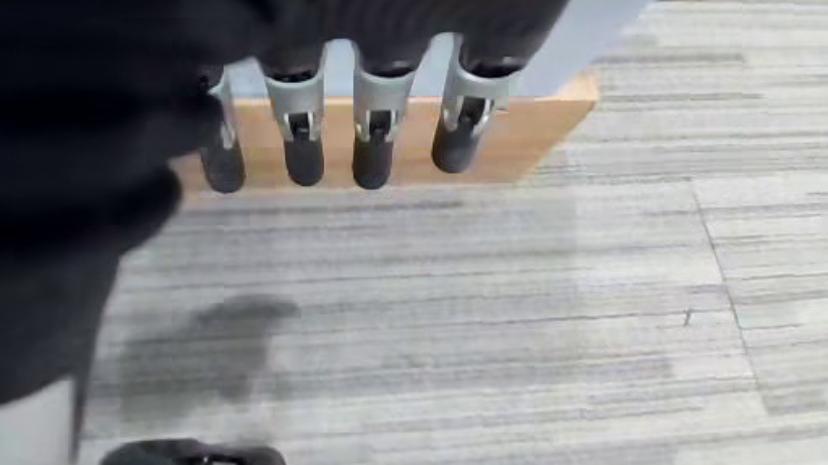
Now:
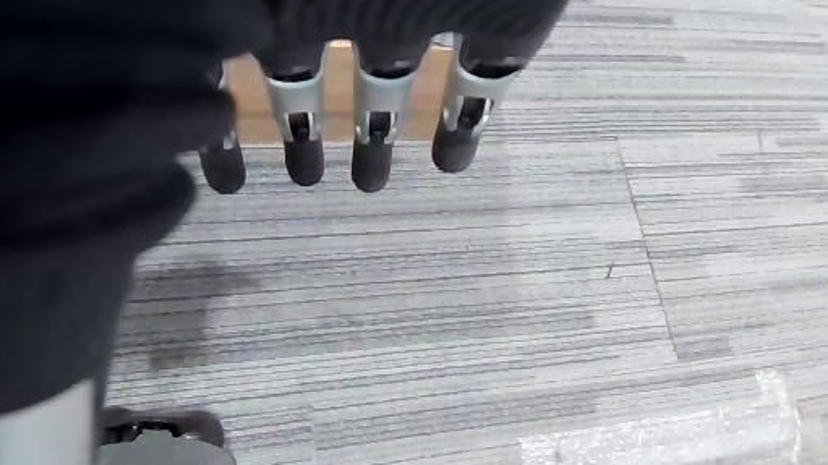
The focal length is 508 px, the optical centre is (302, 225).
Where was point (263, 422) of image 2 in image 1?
[325, 461]
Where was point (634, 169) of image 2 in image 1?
[711, 210]
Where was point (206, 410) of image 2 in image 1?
[271, 447]
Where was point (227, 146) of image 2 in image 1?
on the gripper
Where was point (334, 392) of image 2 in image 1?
[396, 435]
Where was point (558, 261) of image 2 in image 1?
[630, 306]
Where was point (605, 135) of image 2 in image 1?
[678, 175]
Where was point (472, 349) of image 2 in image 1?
[539, 395]
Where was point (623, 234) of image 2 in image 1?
[701, 277]
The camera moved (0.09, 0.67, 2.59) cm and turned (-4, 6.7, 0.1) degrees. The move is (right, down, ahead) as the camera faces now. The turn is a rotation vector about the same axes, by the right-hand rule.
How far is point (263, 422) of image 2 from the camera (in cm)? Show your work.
Match in image 1: (325, 461)
Lens distortion: small
Without the rotation = (325, 461) rotated by (4, -6.7, -0.1) degrees = (266, 419)
Disparity in x = 266 − 263 = 3 px, too small to triangulate
Estimated depth ≈ 53.8 cm
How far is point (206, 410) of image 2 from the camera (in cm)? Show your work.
Match in image 1: (271, 447)
Lens distortion: small
Without the rotation = (271, 447) rotated by (4, -6.7, -0.1) degrees = (213, 409)
Disparity in x = 213 − 206 = 7 px, too small to triangulate
Estimated depth ≈ 53.5 cm
